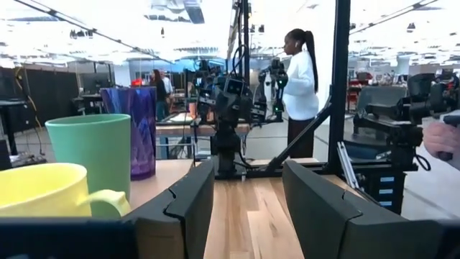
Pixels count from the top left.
(1) In the left-right direction, how far is the mug near <54, 198> from the fingers (cm)? Just the number. Count right as positive.
Solution: -12.7
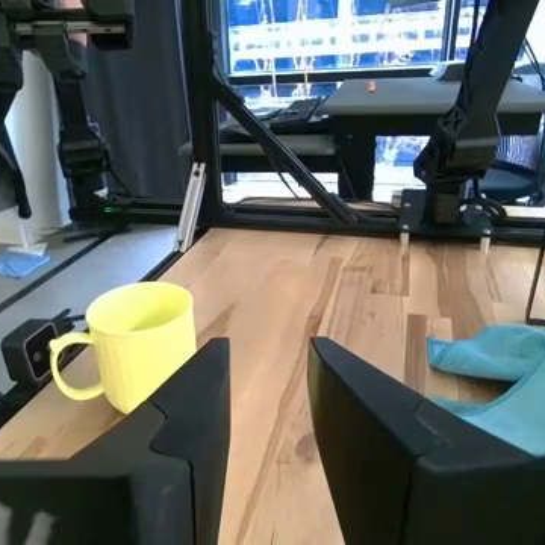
(2) In the left-right direction, how far is the mug near <140, 333> from the fingers (cm)? Just the number. Use signs: + is right.
Solution: -7.7
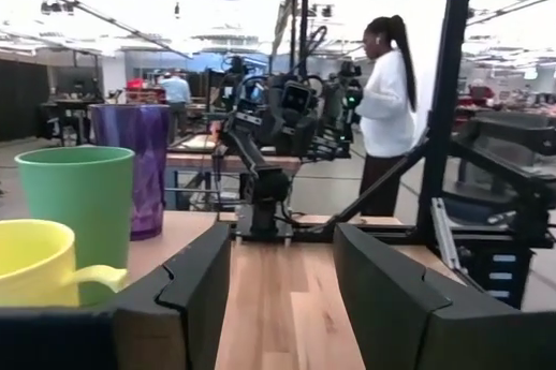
(3) In the left-right direction, how far is the mug near <0, 263> from the fingers (cm)? Just the number. Positive means right.
Solution: -16.9
